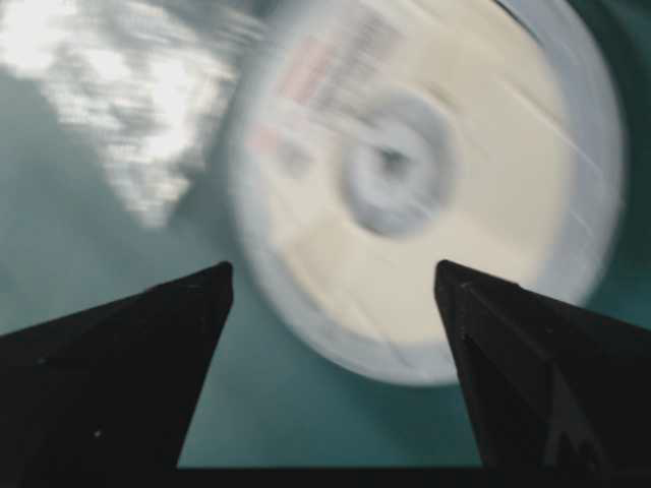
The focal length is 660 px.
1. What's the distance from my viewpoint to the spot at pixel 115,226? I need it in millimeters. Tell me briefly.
About 409 mm from the camera.
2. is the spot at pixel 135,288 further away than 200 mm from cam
Yes.
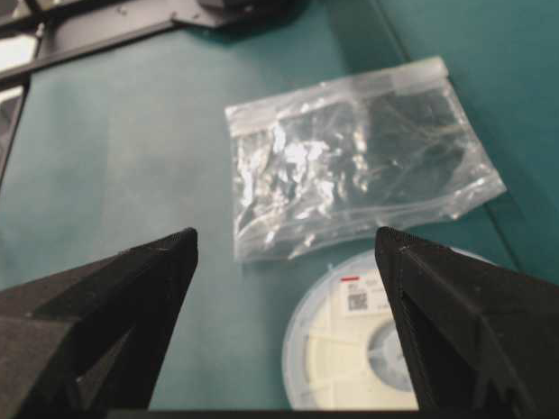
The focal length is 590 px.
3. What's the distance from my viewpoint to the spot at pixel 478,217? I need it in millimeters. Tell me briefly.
About 459 mm from the camera.
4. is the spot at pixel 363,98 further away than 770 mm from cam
No.
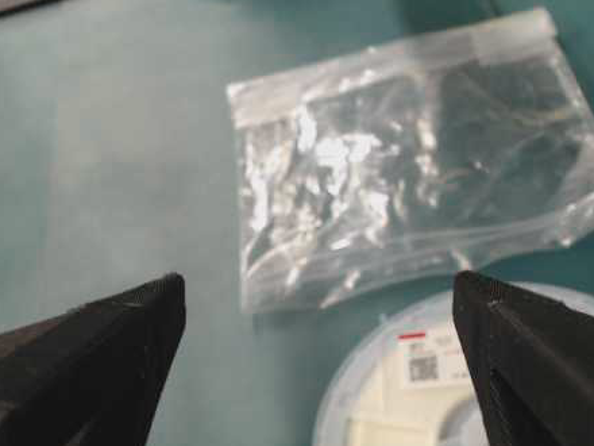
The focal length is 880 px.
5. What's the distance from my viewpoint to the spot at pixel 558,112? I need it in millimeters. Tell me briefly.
About 532 mm from the camera.
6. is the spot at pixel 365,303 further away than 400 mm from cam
Yes.
